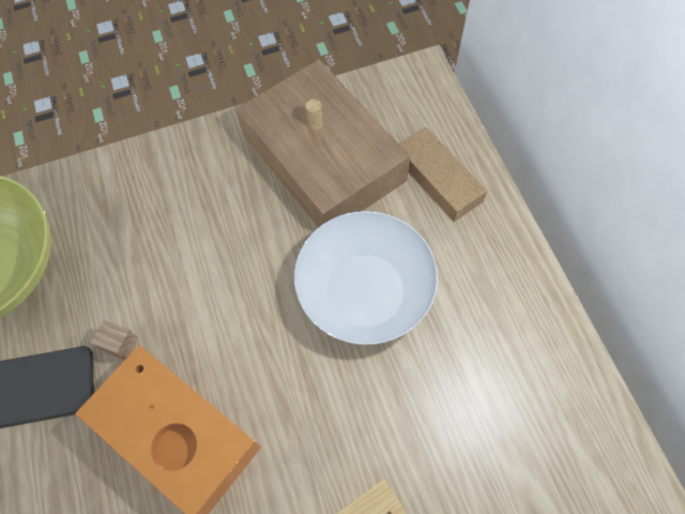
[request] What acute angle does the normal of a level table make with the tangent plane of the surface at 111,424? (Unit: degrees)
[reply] 90°
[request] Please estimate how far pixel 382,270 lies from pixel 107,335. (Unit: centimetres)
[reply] 31.1 centimetres
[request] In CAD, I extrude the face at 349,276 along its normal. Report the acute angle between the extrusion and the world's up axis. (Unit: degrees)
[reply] 0°
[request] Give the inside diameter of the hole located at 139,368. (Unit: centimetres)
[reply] 0.9 centimetres
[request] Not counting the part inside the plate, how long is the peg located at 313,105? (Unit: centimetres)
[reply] 3.5 centimetres
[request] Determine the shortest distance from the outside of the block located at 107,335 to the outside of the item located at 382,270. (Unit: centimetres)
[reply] 18.4 centimetres
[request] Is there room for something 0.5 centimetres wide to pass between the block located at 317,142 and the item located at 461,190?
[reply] yes
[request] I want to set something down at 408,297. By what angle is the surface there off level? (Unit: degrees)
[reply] 41°
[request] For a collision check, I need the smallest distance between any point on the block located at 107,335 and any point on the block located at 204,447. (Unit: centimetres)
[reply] 1.9 centimetres
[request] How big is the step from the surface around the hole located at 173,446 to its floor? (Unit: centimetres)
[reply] 1.8 centimetres
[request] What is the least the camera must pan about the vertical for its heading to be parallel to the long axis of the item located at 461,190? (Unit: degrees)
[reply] 33°
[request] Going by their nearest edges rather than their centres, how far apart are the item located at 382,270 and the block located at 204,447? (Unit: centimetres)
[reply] 12.7 centimetres
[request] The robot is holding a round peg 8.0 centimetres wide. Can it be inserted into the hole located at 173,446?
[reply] no
